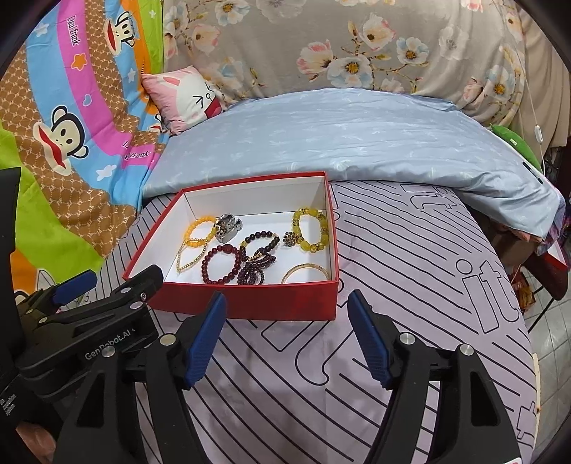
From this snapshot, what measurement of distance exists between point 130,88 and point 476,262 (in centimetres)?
107.9

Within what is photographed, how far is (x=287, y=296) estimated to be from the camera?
0.578ft

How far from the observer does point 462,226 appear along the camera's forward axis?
0.263 metres

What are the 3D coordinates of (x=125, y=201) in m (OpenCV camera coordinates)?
(-0.385, -0.094, 0.419)

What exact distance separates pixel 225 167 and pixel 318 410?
0.432 m

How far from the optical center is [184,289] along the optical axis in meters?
0.184

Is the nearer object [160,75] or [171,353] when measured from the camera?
[171,353]

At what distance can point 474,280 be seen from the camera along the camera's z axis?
19.4cm

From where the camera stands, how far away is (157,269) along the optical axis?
0.472 feet

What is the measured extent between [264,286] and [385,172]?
1.004 ft

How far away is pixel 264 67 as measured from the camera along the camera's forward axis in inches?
32.51

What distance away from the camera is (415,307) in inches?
7.69

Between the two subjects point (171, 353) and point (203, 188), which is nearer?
point (171, 353)

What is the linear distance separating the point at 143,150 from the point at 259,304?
0.633 m

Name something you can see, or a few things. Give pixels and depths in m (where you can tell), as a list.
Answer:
- yellow bead bracelet (311, 230)
- dark red bead bracelet (221, 264)
- gold bangle (305, 273)
- red open box (250, 303): 0.190 m

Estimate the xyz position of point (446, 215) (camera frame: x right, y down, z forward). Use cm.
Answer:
(25.5, -4.0, 28.4)

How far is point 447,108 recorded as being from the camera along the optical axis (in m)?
0.720

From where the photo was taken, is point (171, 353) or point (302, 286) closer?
point (171, 353)
